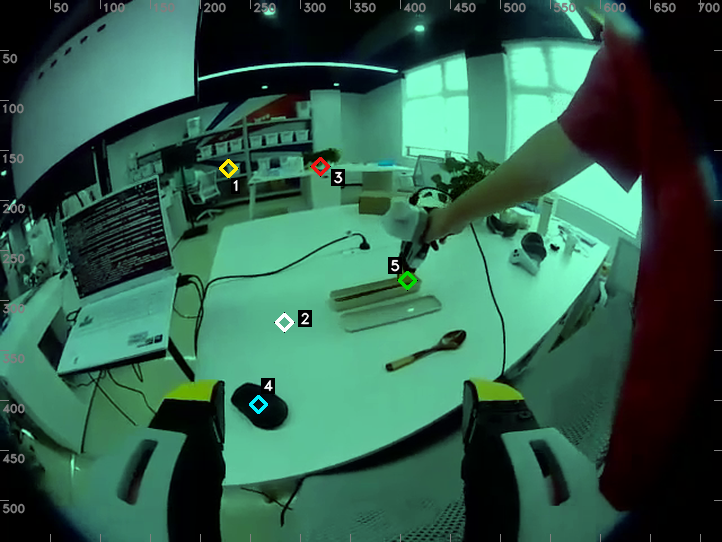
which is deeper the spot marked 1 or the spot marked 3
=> spot marked 1
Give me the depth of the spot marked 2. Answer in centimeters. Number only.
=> 51.8
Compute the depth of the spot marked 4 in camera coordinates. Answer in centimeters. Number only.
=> 30.8
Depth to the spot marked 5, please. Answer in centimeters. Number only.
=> 61.9
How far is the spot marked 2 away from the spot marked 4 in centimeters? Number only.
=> 23.0
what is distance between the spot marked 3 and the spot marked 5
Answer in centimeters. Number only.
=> 284.2
